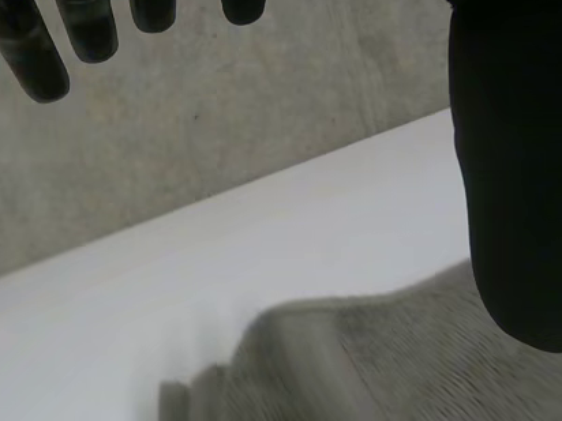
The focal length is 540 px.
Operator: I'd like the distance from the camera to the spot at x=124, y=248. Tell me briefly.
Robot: Roughly 23.7 inches.
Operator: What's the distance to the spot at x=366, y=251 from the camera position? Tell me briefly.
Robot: 16.4 inches or so.
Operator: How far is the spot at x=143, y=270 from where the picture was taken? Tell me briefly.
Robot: Estimated at 20.6 inches.
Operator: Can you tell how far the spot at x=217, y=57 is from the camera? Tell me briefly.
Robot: Looks like 25.2 inches.
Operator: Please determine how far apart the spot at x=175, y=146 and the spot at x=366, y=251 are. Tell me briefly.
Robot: ~13.1 inches
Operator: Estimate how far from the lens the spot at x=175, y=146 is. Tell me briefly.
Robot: 26.0 inches, roughly.
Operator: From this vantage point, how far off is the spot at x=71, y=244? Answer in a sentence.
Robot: The spot at x=71, y=244 sits about 26.2 inches away.
